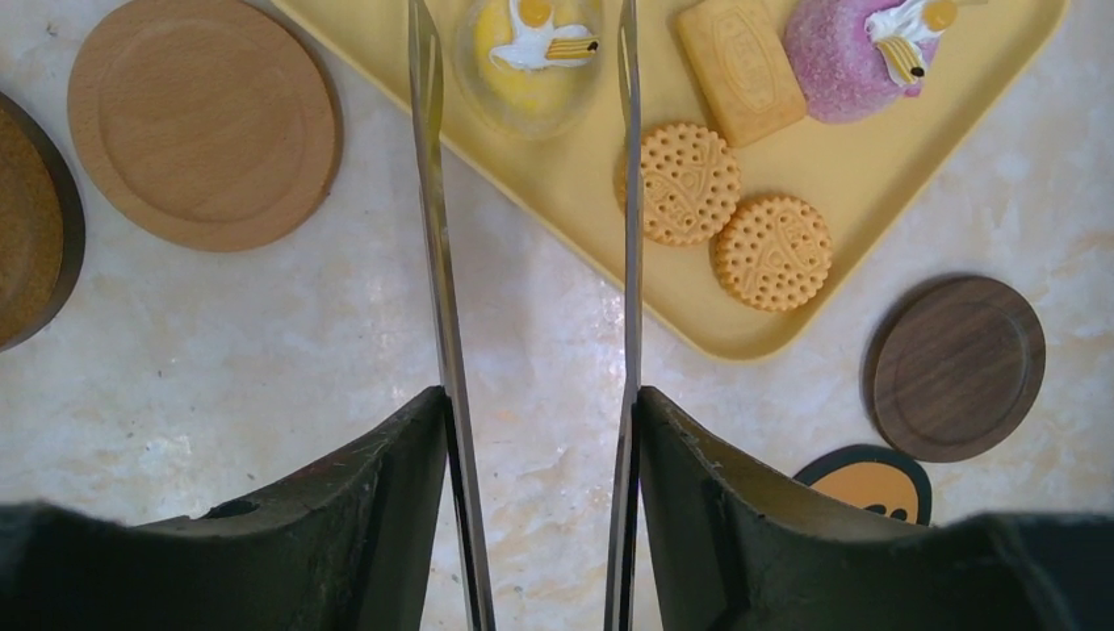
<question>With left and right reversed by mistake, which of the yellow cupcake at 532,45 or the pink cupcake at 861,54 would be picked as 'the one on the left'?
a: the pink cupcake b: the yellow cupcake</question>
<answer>a</answer>
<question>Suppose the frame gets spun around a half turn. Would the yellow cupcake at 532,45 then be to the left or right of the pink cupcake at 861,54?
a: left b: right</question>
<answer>b</answer>
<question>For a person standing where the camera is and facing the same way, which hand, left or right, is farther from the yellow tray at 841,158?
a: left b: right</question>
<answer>a</answer>
